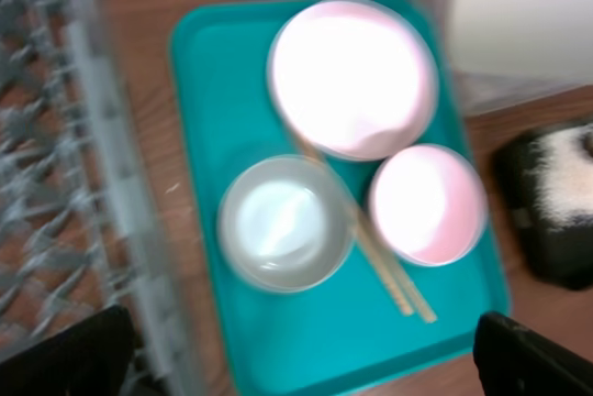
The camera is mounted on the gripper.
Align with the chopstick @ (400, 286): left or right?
Easy: right.
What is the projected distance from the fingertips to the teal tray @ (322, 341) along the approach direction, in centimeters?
Roughly 18.5 centimeters.
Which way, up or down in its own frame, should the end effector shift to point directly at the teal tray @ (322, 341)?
You'd move down.
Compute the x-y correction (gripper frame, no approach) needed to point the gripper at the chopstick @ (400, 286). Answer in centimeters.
You'd move 10.2 centimeters right and 17.7 centimeters down.
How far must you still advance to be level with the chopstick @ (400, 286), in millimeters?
228 millimeters forward.
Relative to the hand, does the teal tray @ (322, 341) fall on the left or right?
Right!
